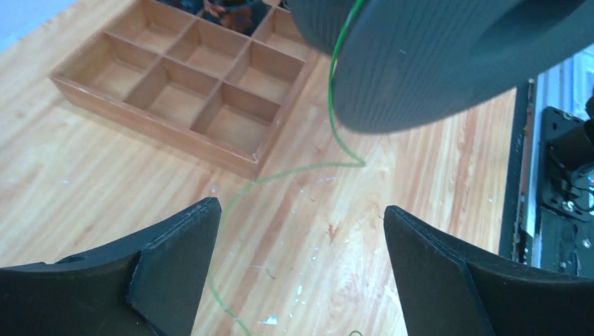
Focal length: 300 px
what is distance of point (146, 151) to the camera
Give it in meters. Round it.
Around 0.37 m.
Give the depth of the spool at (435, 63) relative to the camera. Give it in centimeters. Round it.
The depth is 14 cm.
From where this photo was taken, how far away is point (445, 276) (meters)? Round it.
Roughly 0.08 m from the viewpoint.
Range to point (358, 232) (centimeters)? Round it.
The depth is 36 cm.
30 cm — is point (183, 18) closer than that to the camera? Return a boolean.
False
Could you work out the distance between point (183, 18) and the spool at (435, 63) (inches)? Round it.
I get 16 in.
